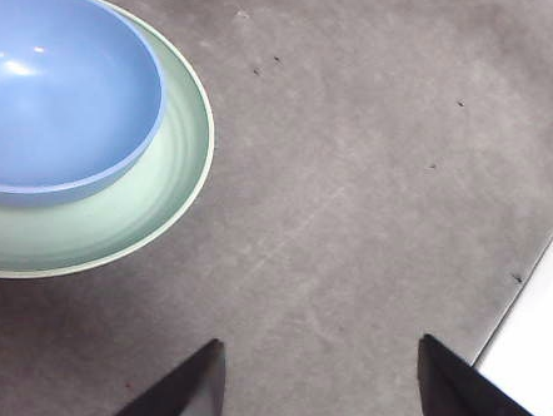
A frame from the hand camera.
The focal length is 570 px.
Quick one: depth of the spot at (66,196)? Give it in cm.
28.5 centimetres

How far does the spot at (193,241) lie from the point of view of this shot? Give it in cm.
35.3 centimetres

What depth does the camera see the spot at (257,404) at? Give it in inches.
12.5 inches

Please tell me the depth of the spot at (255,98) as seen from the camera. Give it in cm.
41.7 centimetres

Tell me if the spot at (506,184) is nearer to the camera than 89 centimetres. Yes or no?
yes

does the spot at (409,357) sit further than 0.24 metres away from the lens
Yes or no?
yes

